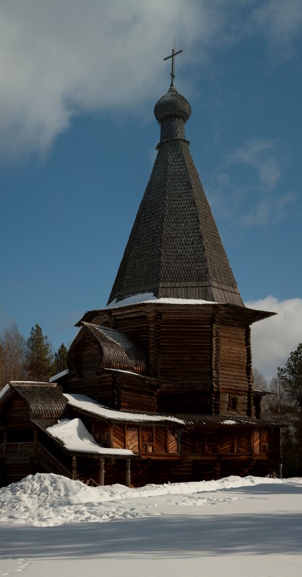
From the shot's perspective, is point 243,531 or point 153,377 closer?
point 243,531

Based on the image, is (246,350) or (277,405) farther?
(277,405)

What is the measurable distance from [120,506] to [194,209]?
1739 cm

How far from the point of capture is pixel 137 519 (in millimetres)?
10281

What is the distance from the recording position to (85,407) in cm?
2014

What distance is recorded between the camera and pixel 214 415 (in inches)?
912

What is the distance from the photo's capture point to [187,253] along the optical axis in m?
26.2

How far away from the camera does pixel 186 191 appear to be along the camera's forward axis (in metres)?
28.2

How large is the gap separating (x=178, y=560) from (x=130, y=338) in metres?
17.4

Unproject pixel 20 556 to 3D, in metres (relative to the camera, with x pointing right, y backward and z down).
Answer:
(-1.61, -7.34, 3.32)

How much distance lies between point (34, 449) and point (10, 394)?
2.11 meters

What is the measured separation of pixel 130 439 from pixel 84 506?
24.7ft

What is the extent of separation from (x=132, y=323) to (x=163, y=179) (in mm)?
7981

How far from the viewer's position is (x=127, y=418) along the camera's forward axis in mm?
19844

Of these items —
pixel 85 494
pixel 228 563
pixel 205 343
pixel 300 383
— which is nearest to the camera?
pixel 228 563

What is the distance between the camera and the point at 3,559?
284 inches

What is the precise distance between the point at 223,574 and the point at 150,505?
6706mm

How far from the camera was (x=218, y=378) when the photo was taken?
2378 cm

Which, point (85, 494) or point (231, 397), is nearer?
point (85, 494)

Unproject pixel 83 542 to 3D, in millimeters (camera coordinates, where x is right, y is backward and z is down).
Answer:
(-912, -7980, 3424)

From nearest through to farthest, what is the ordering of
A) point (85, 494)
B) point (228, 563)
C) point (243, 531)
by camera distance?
point (228, 563) < point (243, 531) < point (85, 494)

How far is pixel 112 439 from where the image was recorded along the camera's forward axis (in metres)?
19.5

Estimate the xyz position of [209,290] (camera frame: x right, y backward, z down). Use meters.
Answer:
(2.45, -24.88, 0.09)
